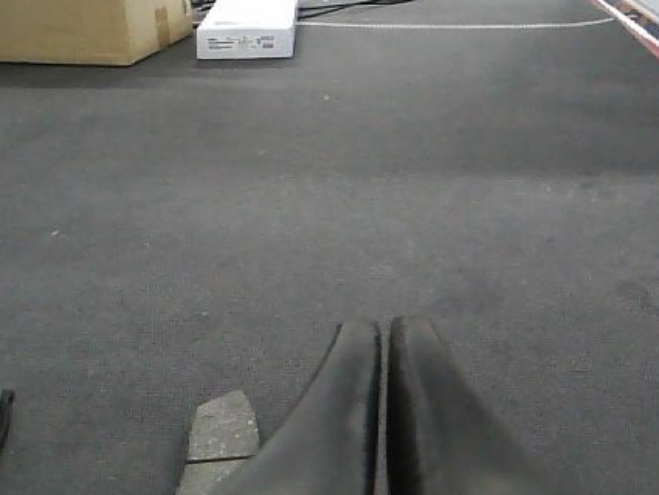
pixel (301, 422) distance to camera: 8.9 cm
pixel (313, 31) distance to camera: 134.3 cm
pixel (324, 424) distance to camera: 8.7 cm
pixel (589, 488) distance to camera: 35.6 cm
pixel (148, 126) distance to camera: 86.1 cm
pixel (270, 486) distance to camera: 7.5 cm
